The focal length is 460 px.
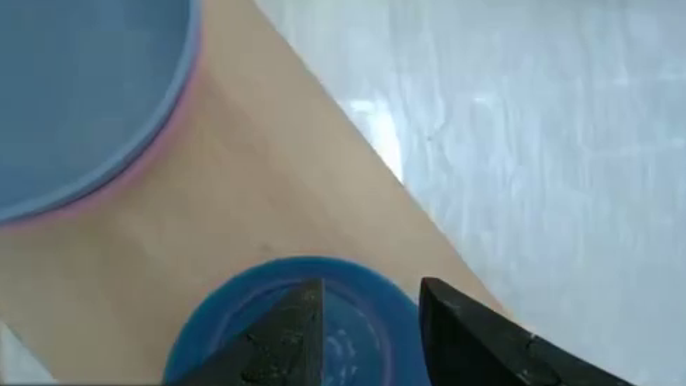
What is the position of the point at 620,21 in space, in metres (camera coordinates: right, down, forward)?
(0.200, -0.123, 0.338)

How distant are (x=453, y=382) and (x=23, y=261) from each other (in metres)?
0.22

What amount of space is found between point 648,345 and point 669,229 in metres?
0.09

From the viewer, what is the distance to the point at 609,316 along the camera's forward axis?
31.5 centimetres

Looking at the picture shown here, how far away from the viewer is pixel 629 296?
319 mm

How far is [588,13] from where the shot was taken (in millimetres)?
334

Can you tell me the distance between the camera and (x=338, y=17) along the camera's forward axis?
0.30 meters

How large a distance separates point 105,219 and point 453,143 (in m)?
0.21

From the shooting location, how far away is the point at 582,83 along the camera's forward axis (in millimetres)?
328

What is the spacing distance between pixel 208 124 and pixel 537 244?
228 millimetres

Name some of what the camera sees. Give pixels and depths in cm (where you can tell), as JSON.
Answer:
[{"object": "shelf", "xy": [284, 187], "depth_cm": 23.9}, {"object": "bright blue bowl", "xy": [359, 336]}]

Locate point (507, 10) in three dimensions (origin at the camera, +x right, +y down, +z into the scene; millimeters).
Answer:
(113, -126, 323)

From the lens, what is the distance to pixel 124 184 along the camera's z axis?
224 millimetres

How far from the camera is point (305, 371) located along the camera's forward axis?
7.4 centimetres

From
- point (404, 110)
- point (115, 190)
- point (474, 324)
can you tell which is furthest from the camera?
point (404, 110)

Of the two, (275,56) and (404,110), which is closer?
(275,56)

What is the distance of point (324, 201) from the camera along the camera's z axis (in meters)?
0.24
